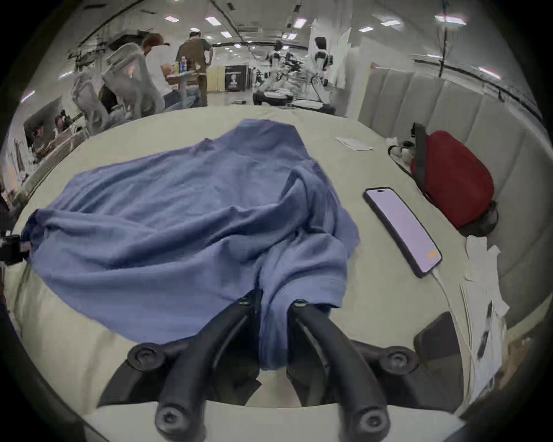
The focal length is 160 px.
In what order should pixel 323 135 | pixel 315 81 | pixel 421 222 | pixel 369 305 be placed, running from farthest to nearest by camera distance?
pixel 315 81 > pixel 323 135 > pixel 421 222 > pixel 369 305

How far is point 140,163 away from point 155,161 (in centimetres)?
3.7

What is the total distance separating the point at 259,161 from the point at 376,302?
261mm

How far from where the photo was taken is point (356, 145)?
0.418 meters

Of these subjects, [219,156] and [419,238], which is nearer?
[419,238]

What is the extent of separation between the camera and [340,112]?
245.5 cm

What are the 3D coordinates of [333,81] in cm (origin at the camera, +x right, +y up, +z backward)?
(102.2, 254.4, -213.9)

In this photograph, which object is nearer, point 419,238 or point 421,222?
point 419,238

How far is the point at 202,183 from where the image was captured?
21.5cm

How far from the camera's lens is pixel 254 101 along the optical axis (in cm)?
276.8

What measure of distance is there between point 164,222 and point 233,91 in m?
6.770

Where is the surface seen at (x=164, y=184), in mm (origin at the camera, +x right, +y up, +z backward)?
(-169, 56, -207)

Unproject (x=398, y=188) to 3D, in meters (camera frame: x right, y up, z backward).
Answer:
(0.260, 0.070, -0.283)

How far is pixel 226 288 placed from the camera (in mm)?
118

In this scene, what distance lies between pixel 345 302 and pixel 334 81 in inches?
137.89

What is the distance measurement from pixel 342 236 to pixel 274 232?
7.5 centimetres

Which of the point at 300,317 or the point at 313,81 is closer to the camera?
the point at 300,317

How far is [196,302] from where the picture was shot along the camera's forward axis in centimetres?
10.8

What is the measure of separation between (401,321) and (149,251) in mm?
261

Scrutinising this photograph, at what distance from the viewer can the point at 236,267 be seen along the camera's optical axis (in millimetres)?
132

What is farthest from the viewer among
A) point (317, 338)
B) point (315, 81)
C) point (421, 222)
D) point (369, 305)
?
point (315, 81)

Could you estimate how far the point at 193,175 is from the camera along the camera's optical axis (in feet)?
0.735

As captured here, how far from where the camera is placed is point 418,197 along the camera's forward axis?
0.276m
